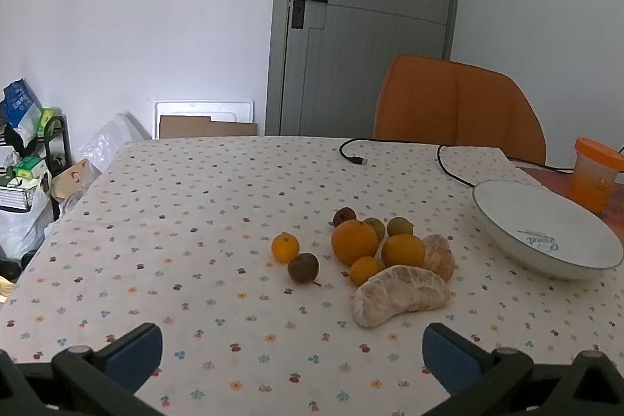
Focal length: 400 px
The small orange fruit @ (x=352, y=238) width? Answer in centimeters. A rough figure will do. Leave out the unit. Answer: 4
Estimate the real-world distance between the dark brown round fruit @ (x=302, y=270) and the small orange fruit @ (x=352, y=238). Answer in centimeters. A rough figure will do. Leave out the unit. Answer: 6
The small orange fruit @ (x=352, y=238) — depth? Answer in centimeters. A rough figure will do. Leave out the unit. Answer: 34
